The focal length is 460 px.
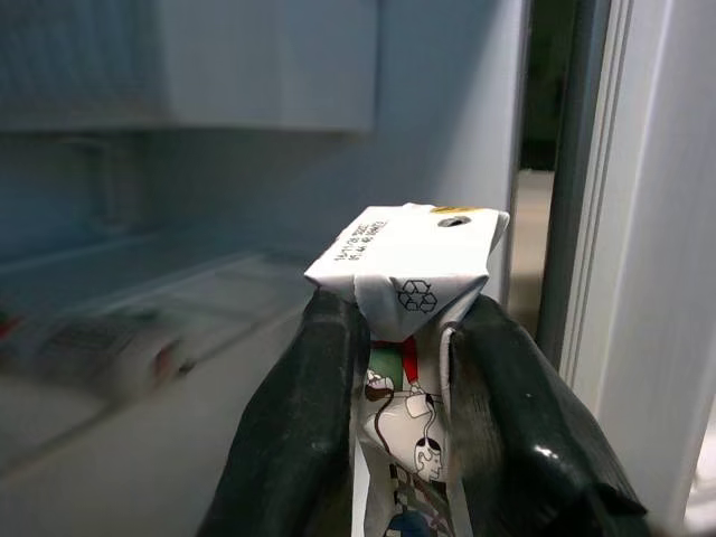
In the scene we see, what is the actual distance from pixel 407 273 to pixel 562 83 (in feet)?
0.854

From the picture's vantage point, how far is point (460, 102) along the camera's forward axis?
30.2 cm

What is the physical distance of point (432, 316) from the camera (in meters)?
0.082

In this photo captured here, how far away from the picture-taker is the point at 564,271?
1.018 feet

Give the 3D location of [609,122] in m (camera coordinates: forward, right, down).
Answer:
(0.275, 0.149, -0.088)

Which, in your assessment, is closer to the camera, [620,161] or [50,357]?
[50,357]

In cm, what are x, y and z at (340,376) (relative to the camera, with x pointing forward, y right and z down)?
(6.6, -0.3, 1.6)

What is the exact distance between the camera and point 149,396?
171mm

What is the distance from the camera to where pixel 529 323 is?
338mm

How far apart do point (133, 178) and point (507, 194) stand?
331 mm

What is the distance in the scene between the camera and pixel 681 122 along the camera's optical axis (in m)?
0.260

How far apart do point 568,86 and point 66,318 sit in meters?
0.299

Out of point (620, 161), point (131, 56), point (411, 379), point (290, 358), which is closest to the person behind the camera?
point (290, 358)

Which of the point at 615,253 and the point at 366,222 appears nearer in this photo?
the point at 366,222

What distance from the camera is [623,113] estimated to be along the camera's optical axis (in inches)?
10.66

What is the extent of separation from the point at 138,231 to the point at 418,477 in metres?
0.409

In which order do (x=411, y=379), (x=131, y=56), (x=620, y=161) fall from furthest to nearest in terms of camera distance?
(x=620, y=161), (x=131, y=56), (x=411, y=379)

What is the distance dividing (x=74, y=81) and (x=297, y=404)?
0.191 meters

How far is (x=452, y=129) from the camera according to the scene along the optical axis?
309mm

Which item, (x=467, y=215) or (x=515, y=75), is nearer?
(x=467, y=215)

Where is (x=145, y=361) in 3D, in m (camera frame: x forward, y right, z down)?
(0.167, -0.080, 0.035)

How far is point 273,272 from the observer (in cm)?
34.6

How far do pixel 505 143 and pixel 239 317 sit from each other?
0.202 meters
